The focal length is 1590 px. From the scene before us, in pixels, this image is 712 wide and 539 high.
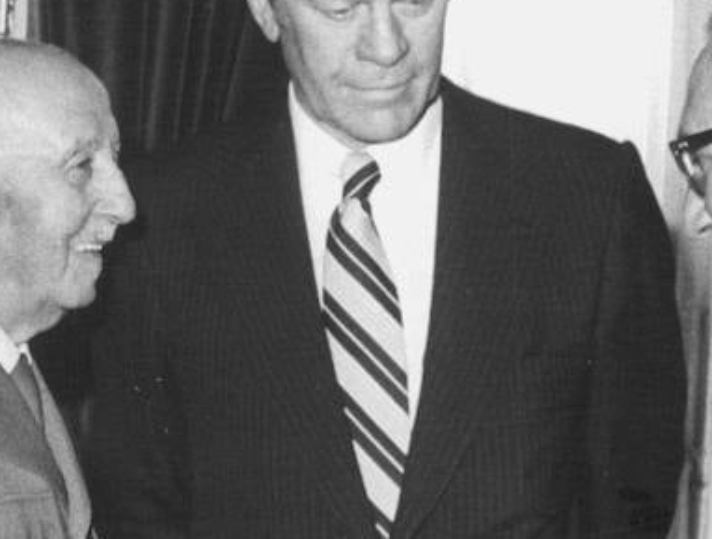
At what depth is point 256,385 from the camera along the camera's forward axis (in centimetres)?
249

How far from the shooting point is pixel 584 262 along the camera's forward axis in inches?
102

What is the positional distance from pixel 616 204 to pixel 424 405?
0.49 m

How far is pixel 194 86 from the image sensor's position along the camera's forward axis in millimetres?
3578

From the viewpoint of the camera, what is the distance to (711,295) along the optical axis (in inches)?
160

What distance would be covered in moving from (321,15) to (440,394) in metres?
0.62

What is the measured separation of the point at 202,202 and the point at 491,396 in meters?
0.57

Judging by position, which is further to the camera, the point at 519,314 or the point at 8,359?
the point at 519,314

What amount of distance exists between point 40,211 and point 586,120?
2.34 meters

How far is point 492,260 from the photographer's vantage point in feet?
8.28

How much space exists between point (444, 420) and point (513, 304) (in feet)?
0.73

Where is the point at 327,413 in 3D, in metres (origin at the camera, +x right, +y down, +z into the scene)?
(-0.04, 0.22, 2.45)

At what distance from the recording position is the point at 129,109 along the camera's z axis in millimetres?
3576

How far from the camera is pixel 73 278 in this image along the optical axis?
78.8 inches

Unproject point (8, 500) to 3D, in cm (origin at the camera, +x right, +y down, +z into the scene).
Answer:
(-40, 26, 182)

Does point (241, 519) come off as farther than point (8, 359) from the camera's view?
Yes

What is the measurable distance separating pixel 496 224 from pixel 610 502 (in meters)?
0.53

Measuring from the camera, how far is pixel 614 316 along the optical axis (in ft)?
8.53

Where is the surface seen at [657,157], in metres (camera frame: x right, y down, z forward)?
(0.76, -0.28, 3.98)

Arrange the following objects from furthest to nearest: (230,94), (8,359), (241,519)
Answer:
(230,94), (241,519), (8,359)

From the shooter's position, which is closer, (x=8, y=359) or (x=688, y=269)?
(x=8, y=359)

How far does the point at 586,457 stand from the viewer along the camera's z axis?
266 centimetres

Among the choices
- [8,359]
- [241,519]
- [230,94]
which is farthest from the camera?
[230,94]
